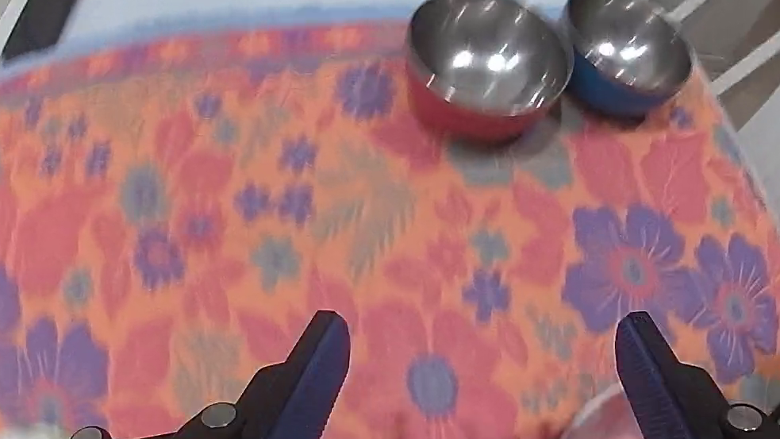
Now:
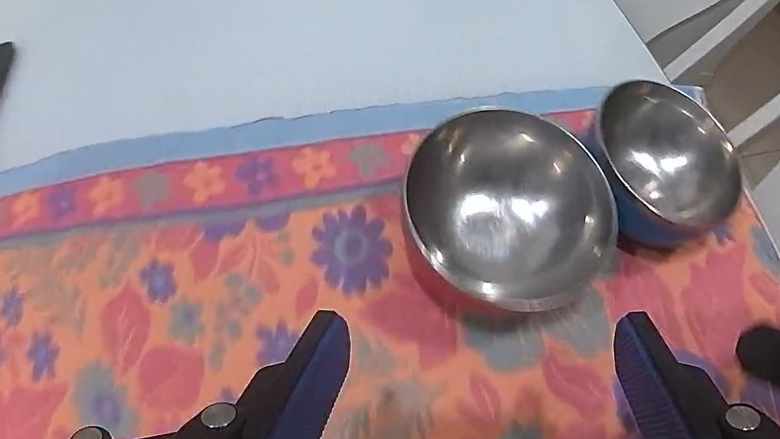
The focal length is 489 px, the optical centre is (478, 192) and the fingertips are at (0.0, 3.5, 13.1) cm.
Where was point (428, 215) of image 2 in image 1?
[425, 54]
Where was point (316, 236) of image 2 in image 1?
[338, 81]
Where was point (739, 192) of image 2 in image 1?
[688, 71]
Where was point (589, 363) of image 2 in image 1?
[552, 194]
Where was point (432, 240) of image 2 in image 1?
[427, 68]
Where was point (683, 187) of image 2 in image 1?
[641, 74]
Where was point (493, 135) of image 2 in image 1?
[480, 9]
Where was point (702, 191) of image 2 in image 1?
[657, 74]
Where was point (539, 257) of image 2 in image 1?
[510, 97]
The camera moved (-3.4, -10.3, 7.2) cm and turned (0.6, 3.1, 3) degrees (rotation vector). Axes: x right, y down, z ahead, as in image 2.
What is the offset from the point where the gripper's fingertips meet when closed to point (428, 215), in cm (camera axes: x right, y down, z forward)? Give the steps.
Match in image 1: (425, 54)
Lens distortion: small
Without the rotation = (425, 54) rotated by (-0.6, -3.1, -3) degrees = (391, 62)
Shift in y = 62 - 215 = -153 px
Pixels from centre = 62 - 192 = -130 px
Depth = (focal length × move down - pixels from centre × move ahead) / shift = (489 × (-10.3) - (-130) × 7.2) / (-153) = (-5036.7 - (-936)) / (-153) = -4100.7 / (-153) = 26.8 cm
Right of the camera = (x - centre x) × depth / focal length = (428 - 478) × 26.8 / 489 = -2.7 cm
Down from the camera = (y - centre y) × depth / focal length = (215 - 192) × 26.8 / 489 = 1.3 cm
From the fingertips = (right, down, depth) - fingertips = (-2.7, 1.3, 26.8) - (0.0, 3.5, 13.1) = (-2.7, -2.2, 13.7) cm
Between the fingers? no
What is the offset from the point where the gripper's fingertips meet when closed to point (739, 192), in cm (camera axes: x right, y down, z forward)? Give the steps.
Match in image 1: (688, 71)
Lens distortion: too large to triangulate
Depth ≈ 30.6 cm
Right of the camera ≈ 18.2 cm
Down from the camera ≈ 0.0 cm
From the fingertips = (right, down, depth) - fingertips = (18.2, 0.0, 30.6) - (0.0, 3.5, 13.1) = (18.2, -3.5, 17.5) cm
Between the fingers? no
